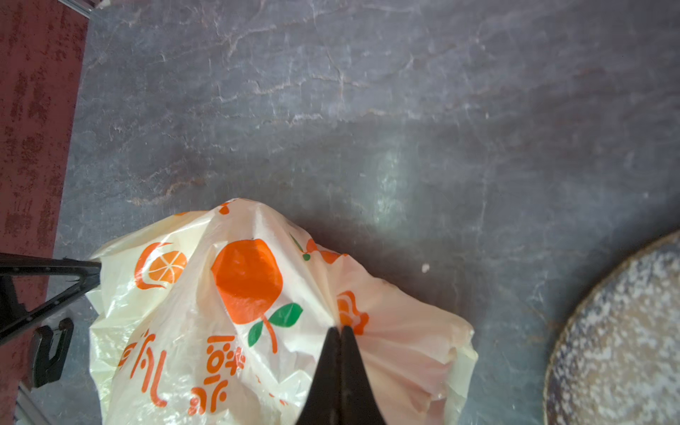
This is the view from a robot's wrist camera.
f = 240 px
In my own camera frame, to point at the round speckled grey plate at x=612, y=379 I have to go down.
Taken left-right from the claw, the round speckled grey plate is located 179 mm to the right.
To center on the bag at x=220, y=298, the arm must translate left.
